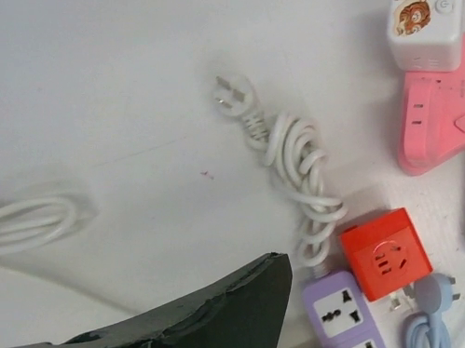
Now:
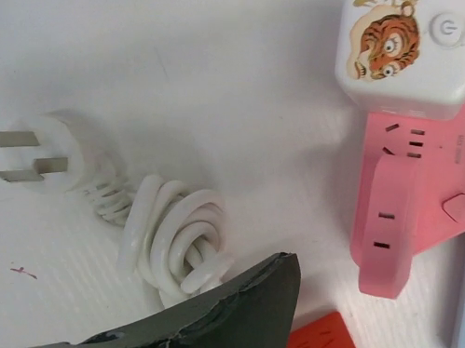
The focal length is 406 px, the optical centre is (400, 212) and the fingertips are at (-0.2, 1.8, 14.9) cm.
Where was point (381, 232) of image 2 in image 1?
[414, 133]
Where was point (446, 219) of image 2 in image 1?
[458, 131]
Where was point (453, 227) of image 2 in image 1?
[463, 136]
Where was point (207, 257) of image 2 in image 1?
[311, 151]
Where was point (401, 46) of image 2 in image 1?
[420, 17]
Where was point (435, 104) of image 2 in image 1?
[441, 46]
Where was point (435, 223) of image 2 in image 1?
[451, 135]
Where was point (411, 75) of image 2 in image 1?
[426, 29]
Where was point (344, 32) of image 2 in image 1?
[390, 13]
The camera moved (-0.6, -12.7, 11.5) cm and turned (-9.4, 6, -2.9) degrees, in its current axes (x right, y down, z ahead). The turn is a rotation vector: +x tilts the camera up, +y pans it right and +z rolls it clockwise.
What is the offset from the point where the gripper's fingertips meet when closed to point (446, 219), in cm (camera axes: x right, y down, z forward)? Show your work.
Same point in image 1: (458, 131)
Lens distortion: small
Corrected for the turn = (458, 131) rotated by (9.4, -6, 2.9) degrees = (423, 62)
Parallax in y = 62 − 219 = -157 px
Pixels from centre = 62 − 212 = -150 px
Depth = (focal length × move down − pixels from centre × move ahead) / parallax = (406 × (-12.7) − (-150) × 11.5) / (-157) = (-5156.2 − (-1725)) / (-157) = -3431.2 / (-157) = 21.9 cm
Right of the camera = (x − centre x) × depth / focal length = (446 − 400) × 21.9 / 406 = 2.5 cm
Down from the camera = (y − centre y) × depth / focal length = (219 − 212) × 21.9 / 406 = 0.4 cm
Offset = (right, down, depth) − fingertips = (2.5, 0.4, 21.9) − (-0.2, 1.8, 14.9) = (2.7, -1.4, 7.0) cm
Between the fingers? no
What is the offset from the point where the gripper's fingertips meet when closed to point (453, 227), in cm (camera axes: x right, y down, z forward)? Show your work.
Same point in image 1: (463, 136)
Lens distortion: small
Corrected for the turn = (463, 136) rotated by (9.4, -6, 2.9) degrees = (427, 68)
Parallax in y = 68 − 227 = -159 px
Pixels from centre = 68 − 212 = -144 px
Depth = (focal length × move down − pixels from centre × move ahead) / parallax = (406 × (-12.7) − (-144) × 11.5) / (-159) = (-5156.2 − (-1656)) / (-159) = -3500.2 / (-159) = 22.0 cm
Right of the camera = (x − centre x) × depth / focal length = (453 − 400) × 22.0 / 406 = 2.9 cm
Down from the camera = (y − centre y) × depth / focal length = (227 − 212) × 22.0 / 406 = 0.8 cm
Offset = (right, down, depth) − fingertips = (2.9, 0.8, 22.0) − (-0.2, 1.8, 14.9) = (3.1, -1.0, 7.1) cm
Between the fingers? no
